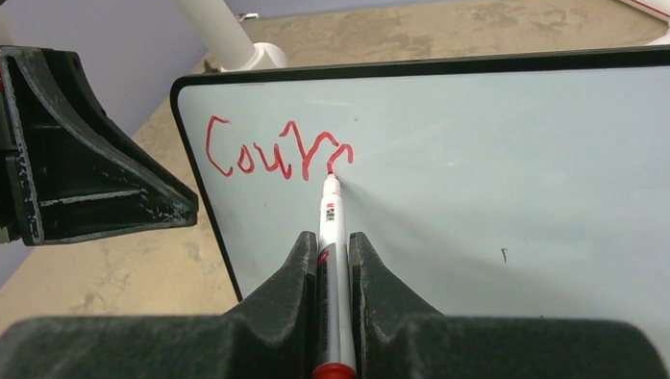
1. Estimate depth: point (653, 197). A rough figure will do. Reply in plain English.
The camera depth at point (653, 197) is 6 inches.
2. farther from camera: point (258, 314) than point (274, 164)? True or false?
false
3. Say which is more distant from the camera: point (632, 314) or point (167, 64). Reply in plain English.
Between point (632, 314) and point (167, 64), the one lying at greater depth is point (167, 64).
4. Looking at this photo, what's the depth of point (359, 88)? A rough figure will do. Reply in plain English.
The camera sees point (359, 88) at a depth of 7 inches.
5. what is distance of point (502, 240) to the camera
A rough figure will do. Reply in plain English.
Relative to the camera, point (502, 240) sits at a depth of 7 inches.
